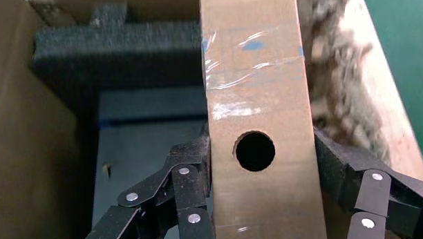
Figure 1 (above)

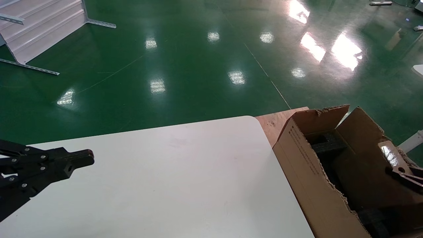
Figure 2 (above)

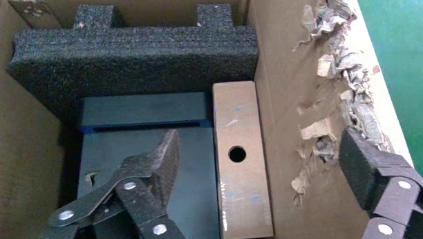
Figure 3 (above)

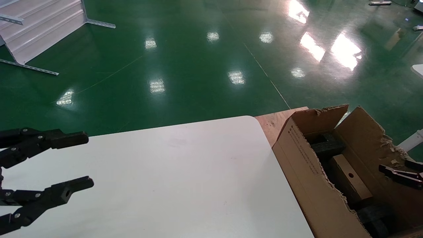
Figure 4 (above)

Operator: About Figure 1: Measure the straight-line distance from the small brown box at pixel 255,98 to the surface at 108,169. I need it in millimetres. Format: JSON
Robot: {"estimate_mm": 299}
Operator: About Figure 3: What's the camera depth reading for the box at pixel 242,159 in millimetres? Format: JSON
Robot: {"estimate_mm": 326}
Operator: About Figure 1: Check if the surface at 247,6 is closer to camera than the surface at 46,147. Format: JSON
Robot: {"estimate": true}
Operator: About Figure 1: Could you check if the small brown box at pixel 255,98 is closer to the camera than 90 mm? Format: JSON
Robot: {"estimate": false}
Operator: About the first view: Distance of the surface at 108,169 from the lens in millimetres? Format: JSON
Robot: {"estimate_mm": 391}
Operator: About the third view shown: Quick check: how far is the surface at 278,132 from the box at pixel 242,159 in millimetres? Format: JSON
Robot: {"estimate_mm": 64}
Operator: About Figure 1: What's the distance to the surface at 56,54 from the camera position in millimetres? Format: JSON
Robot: {"estimate_mm": 346}
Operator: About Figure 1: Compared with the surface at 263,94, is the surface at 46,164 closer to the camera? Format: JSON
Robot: {"estimate": false}
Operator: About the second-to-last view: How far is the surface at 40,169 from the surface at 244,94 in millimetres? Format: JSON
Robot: {"estimate_mm": 254}
